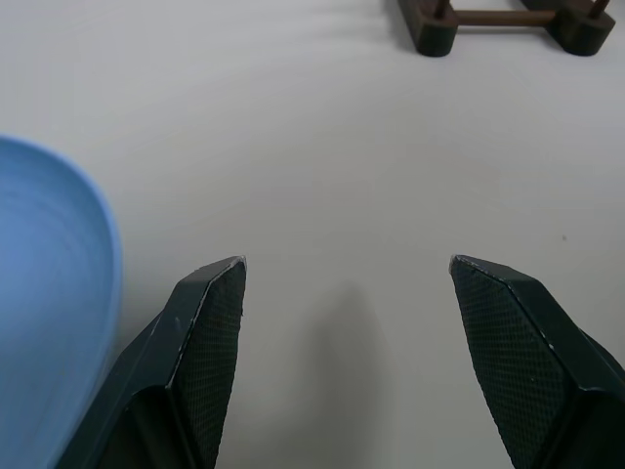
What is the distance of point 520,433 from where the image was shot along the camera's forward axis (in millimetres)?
70

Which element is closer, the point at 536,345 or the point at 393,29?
the point at 536,345

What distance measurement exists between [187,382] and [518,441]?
0.198 ft

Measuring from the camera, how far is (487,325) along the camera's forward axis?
0.270 ft

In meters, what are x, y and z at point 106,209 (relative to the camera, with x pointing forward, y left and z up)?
(0.137, 0.073, 0.010)

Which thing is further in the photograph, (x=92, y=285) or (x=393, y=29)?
(x=393, y=29)

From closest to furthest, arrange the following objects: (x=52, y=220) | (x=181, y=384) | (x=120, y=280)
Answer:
1. (x=181, y=384)
2. (x=120, y=280)
3. (x=52, y=220)

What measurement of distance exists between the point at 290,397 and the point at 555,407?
0.07 m

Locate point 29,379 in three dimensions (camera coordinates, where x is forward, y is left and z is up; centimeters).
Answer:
(11.5, 8.5, -4.3)

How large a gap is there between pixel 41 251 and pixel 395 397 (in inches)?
5.19

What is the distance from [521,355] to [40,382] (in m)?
0.13

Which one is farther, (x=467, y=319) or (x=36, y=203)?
(x=36, y=203)

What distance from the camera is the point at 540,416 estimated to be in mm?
64

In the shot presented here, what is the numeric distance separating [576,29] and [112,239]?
298 mm

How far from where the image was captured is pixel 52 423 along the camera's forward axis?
106 mm

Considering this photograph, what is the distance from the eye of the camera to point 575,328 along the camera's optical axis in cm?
6.5

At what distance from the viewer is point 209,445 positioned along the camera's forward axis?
0.07 metres

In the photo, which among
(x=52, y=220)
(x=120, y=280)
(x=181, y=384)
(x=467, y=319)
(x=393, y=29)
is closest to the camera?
(x=181, y=384)

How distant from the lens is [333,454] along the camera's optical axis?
0.340 ft

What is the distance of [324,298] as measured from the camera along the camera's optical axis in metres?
0.14

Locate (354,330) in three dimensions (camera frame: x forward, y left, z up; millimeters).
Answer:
(129, -14, -32)

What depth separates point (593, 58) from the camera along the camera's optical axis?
254mm

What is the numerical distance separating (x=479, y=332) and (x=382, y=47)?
0.22 m
